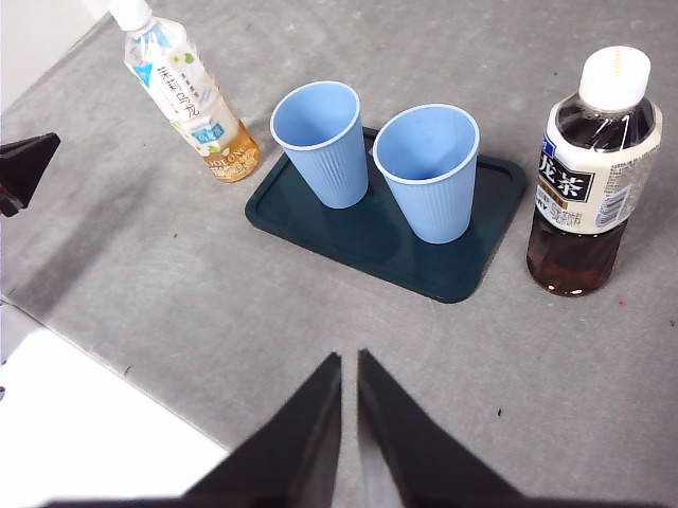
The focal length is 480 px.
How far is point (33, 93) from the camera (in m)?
0.777
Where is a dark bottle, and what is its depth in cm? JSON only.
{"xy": [591, 174], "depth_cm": 26.8}
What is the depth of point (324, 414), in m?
0.089
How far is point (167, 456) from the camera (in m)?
0.412
